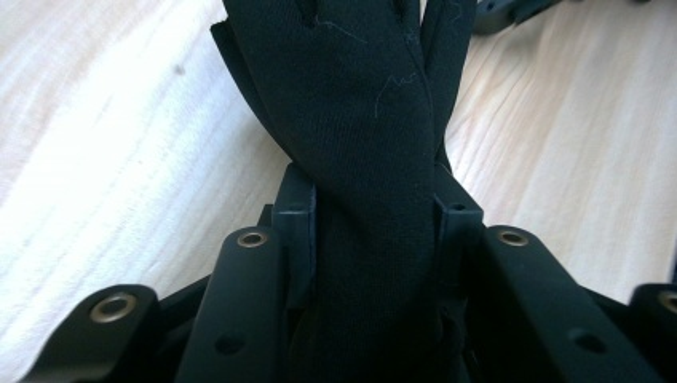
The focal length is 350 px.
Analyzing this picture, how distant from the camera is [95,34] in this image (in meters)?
0.14

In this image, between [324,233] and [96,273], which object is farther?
[96,273]

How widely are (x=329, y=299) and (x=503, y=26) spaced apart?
15.8 cm

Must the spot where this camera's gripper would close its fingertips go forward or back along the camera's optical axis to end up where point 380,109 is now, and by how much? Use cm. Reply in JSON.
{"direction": "back", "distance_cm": 2.3}

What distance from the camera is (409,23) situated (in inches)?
3.54

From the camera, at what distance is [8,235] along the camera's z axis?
0.11m

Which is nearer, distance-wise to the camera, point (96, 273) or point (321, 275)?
point (321, 275)

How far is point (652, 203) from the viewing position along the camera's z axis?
0.17 metres

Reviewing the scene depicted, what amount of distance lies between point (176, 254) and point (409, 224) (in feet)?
0.28

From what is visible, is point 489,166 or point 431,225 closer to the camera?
point 431,225

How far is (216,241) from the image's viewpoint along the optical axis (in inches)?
4.97

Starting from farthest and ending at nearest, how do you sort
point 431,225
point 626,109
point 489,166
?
point 626,109 → point 489,166 → point 431,225

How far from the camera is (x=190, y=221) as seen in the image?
0.13 meters

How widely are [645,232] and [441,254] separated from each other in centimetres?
15.1

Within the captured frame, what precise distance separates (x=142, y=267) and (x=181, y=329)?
64 millimetres

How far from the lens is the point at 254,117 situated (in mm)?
142

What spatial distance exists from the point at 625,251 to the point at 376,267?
0.494 ft

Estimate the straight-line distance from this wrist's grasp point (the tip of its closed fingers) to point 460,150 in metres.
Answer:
0.07

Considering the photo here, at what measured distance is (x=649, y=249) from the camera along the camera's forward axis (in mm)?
166

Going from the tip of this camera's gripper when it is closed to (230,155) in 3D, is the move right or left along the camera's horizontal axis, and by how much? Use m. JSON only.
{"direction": "left", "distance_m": 0.047}

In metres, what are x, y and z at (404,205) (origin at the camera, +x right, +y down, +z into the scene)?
(0.016, 0.003, 0.083)

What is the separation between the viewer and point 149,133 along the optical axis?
0.432 feet

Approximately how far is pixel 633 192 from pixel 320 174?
0.576 feet

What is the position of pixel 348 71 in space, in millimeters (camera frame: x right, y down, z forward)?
(2, -29, 83)

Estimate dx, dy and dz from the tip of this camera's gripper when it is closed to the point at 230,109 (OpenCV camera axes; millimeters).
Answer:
(-49, -29, 33)

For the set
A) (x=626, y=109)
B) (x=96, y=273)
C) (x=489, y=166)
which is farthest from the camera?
(x=626, y=109)

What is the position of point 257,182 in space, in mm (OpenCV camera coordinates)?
(-31, -4, 135)
